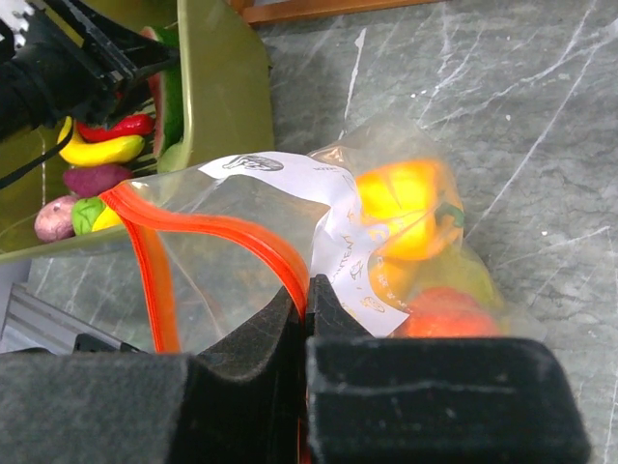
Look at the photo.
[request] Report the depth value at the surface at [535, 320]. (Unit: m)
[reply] 0.344 m
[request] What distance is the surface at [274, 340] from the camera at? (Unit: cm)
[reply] 8.5 cm
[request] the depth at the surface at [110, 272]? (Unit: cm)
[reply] 60.3 cm
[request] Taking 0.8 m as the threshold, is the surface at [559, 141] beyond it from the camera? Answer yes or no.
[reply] no
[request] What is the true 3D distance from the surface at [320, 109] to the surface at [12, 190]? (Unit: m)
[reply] 0.417 m
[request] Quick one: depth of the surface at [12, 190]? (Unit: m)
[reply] 0.554 m
